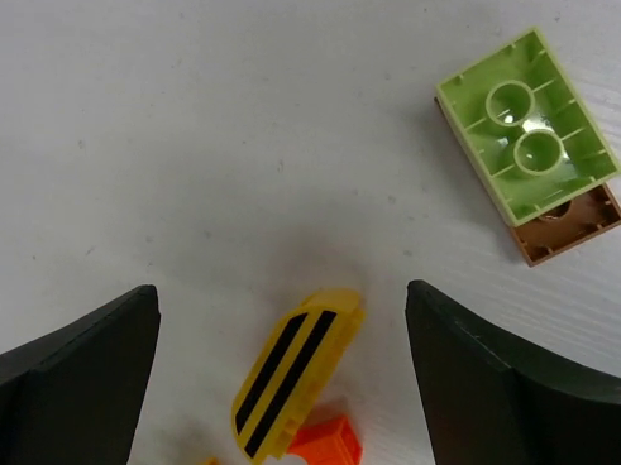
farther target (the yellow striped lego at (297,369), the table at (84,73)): the table
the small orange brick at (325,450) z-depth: 7.0 inches
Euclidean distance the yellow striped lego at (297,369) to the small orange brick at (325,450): 1.5 inches
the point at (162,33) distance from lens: 7.8 inches
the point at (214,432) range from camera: 8.0 inches
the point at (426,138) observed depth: 7.0 inches
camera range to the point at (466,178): 6.9 inches
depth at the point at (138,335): 5.0 inches
